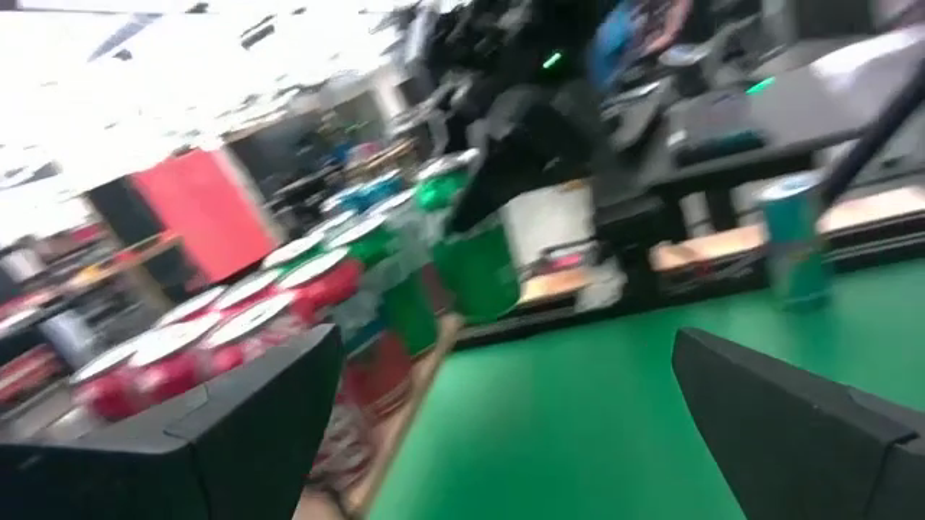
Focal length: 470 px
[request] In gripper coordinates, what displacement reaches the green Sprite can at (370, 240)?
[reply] left: 3.5 inches, then down: 2.2 inches, then forward: 10.3 inches
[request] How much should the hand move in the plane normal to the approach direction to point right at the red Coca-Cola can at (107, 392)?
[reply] left: 9.9 inches, then down: 5.2 inches
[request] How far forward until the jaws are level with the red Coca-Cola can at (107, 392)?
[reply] roughly 6.5 inches
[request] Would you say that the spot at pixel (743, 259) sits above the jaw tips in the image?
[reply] yes
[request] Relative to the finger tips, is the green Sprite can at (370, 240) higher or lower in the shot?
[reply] higher
